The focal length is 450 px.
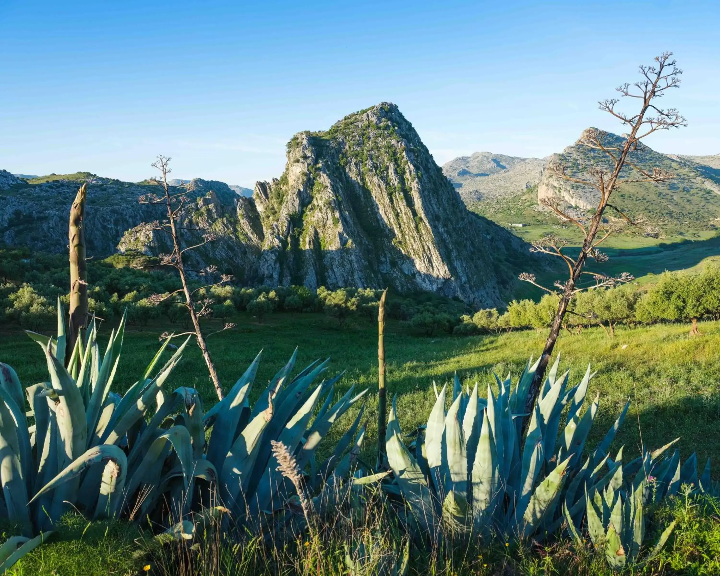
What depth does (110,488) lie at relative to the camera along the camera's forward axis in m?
2.45

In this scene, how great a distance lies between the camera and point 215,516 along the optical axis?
8.40 ft

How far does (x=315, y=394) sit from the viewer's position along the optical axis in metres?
3.11

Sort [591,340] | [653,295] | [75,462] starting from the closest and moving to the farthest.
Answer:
[75,462] < [591,340] < [653,295]

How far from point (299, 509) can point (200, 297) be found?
34.8 meters

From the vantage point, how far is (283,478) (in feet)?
10.1

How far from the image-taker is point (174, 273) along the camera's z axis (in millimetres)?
58125

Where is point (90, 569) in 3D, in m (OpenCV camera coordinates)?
(-1.31, 1.36, 2.17)

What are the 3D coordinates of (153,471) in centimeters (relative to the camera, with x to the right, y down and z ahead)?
(-130, 116, 283)

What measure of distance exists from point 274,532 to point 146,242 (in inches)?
3258

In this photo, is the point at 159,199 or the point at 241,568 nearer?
the point at 241,568

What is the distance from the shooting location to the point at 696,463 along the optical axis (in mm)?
4449

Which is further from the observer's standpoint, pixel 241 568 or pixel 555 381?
pixel 555 381

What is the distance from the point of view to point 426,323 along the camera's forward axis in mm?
43469

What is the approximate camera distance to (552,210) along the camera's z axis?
499 centimetres

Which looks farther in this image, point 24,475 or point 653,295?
point 653,295

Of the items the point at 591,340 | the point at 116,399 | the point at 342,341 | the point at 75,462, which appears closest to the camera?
the point at 75,462

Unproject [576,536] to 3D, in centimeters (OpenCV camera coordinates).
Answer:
(144, 165, 299)

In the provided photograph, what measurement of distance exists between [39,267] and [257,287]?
25.7 m

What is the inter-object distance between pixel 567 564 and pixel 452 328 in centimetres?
4365

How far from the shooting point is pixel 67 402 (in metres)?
2.48

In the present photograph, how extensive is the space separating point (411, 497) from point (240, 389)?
4.90ft

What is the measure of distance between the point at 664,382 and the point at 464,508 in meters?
8.64
